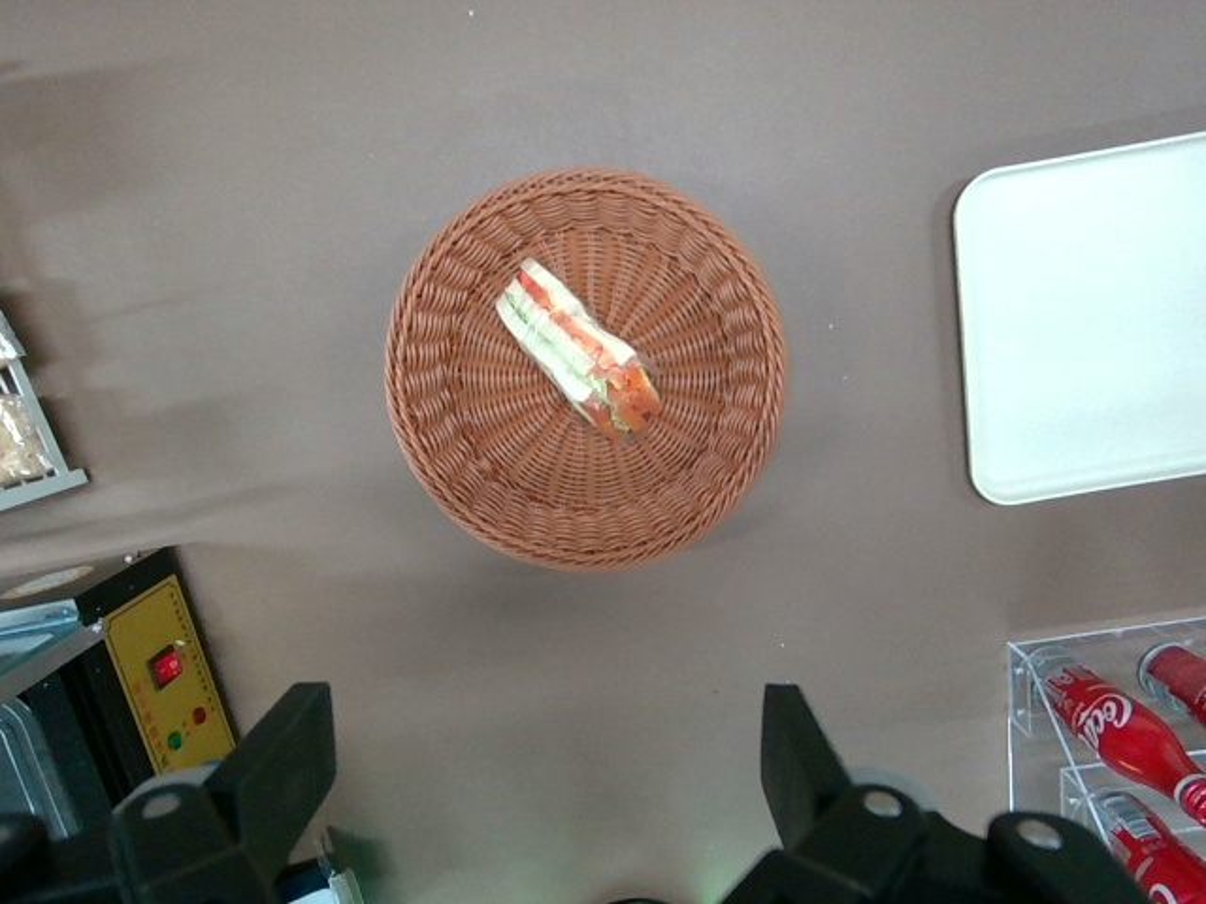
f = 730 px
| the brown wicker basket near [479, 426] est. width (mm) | 290 |
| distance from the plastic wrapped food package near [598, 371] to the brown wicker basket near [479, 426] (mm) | 161 |
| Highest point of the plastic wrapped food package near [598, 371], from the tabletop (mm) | 130 |
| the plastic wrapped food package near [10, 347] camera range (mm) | 560 |
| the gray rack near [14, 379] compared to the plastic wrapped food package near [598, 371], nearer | plastic wrapped food package |
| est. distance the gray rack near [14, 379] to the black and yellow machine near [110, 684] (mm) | 256 |
